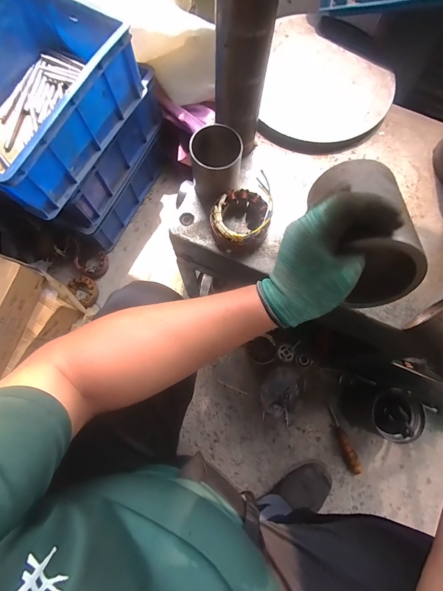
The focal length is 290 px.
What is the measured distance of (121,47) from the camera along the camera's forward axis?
1.886 feet

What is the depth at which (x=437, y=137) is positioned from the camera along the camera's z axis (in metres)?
0.498

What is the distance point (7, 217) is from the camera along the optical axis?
0.861 metres

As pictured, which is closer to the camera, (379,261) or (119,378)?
(119,378)

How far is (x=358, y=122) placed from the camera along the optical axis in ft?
1.597

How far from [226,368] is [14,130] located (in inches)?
30.28

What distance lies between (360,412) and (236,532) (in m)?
0.590

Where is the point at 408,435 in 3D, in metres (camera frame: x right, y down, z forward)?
(0.419, 0.315, 0.659)

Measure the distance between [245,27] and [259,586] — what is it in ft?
1.888

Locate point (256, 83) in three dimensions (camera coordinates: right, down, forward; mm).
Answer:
(44, -267, 373)

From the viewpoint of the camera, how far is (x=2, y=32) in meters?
0.611

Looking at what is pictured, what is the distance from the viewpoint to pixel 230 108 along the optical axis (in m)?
0.397

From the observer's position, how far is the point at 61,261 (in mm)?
859

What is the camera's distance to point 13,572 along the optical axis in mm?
170

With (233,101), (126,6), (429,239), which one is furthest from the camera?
(126,6)

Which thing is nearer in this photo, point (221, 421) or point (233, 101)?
point (233, 101)

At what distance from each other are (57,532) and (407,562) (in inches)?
16.11

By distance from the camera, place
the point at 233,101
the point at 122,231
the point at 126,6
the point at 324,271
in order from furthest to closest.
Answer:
the point at 122,231 → the point at 126,6 → the point at 233,101 → the point at 324,271

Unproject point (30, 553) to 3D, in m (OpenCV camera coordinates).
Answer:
(-0.121, 0.164, 0.185)

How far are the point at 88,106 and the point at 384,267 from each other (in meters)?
0.608

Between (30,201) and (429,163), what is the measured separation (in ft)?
2.343

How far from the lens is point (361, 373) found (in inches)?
31.44

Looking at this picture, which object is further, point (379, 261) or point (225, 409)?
point (225, 409)
